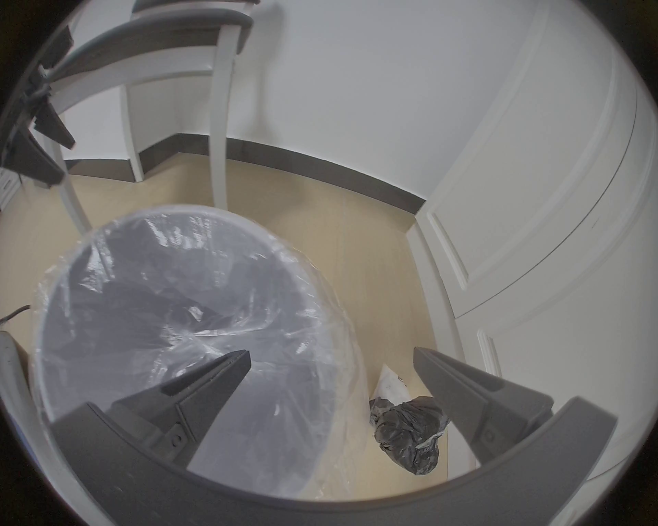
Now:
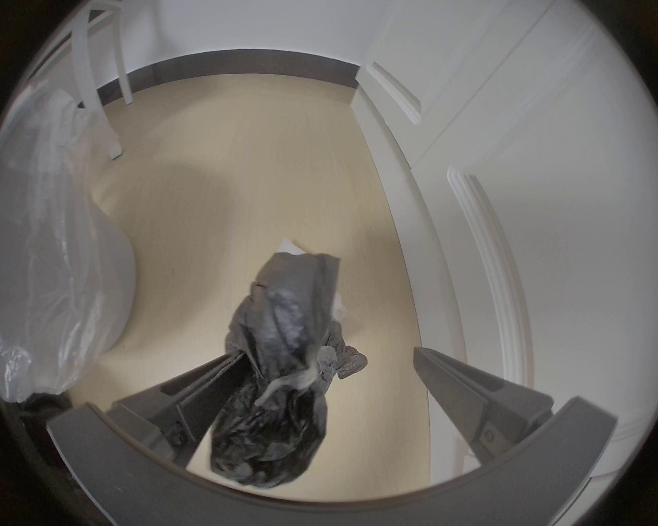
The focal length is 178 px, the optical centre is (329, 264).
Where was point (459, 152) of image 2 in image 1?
[486, 322]
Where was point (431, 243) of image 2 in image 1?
hidden
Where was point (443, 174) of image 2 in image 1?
[475, 332]
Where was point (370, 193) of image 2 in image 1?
[423, 323]
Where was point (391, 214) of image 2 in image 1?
[434, 340]
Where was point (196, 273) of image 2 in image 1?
hidden
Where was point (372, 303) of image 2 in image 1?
hidden
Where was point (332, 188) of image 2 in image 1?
[401, 321]
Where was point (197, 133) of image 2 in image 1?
[304, 250]
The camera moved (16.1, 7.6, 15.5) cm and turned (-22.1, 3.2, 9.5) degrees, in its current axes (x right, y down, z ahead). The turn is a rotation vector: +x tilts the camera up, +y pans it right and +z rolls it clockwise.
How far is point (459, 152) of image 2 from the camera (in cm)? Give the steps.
Match in image 1: (486, 322)
Lens distortion: too large to triangulate
Depth by eye ≈ 15.0 cm
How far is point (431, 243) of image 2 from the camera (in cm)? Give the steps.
Match in image 1: hidden, so can't triangulate
Depth by eye ≈ 21.5 cm
